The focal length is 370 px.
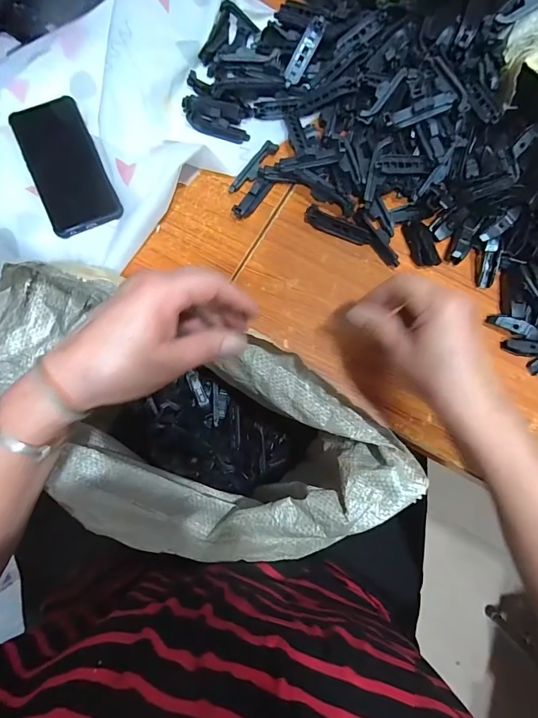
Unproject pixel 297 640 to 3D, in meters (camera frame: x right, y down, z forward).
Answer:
(0.019, 0.187, 0.247)

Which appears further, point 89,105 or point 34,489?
point 89,105

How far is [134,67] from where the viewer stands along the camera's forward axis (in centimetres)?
39.5

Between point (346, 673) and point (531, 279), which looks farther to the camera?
point (531, 279)

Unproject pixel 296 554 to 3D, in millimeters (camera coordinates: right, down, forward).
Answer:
(27, 194, 369)

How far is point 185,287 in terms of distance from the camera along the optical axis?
0.774 feet

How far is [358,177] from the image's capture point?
390mm

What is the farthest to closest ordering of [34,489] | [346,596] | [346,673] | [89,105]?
[89,105] → [346,596] → [34,489] → [346,673]

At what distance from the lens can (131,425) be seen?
52.2 cm

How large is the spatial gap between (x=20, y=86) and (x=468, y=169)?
19.88 inches

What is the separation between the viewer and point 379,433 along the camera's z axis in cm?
35.1

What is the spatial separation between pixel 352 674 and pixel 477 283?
368 mm

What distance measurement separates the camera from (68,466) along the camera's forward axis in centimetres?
36.7

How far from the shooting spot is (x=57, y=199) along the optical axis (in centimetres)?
40.2

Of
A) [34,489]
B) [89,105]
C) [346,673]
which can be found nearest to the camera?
[346,673]

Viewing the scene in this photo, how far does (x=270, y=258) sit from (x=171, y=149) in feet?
0.486

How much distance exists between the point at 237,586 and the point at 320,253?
1.065ft

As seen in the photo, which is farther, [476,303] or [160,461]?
[160,461]

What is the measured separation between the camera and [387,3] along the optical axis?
0.419 meters

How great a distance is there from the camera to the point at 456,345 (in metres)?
0.263

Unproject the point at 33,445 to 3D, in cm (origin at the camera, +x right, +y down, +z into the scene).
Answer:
(-14.5, 5.3, 22.8)

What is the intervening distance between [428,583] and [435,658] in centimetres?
14.7

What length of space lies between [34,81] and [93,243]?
203mm
